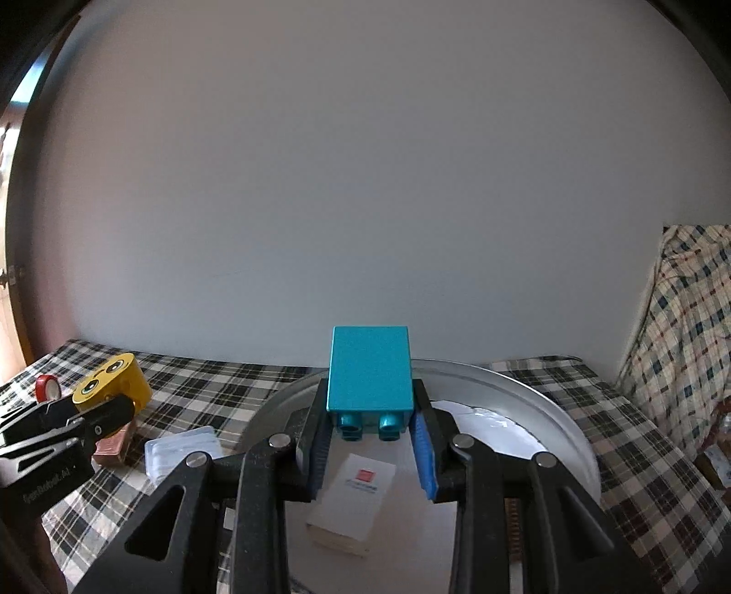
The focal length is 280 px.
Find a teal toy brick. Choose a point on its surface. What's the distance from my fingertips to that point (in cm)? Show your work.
Where the fingertips would meet: at (370, 392), depth ≈ 12.9 cm
Teal toy brick: at (370, 368), depth ≈ 10.4 cm
Ahead = object depth - fingertip depth = 10.4 - 12.9 = -2.5 cm
Right of the fingertips ≈ 0.0 cm
Down from the fingertips ≈ -1.6 cm
Straight-line distance = √(ahead² + right² + down²) = √((-2.5)² + 0.0² + (-1.6)²) = 3.0 cm
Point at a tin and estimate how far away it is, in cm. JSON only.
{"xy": [526, 389], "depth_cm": 23.6}
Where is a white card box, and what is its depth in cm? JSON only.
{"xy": [354, 496], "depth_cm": 16.7}
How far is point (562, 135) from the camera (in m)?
0.29
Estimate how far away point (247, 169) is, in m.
0.33
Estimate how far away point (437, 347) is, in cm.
40.3
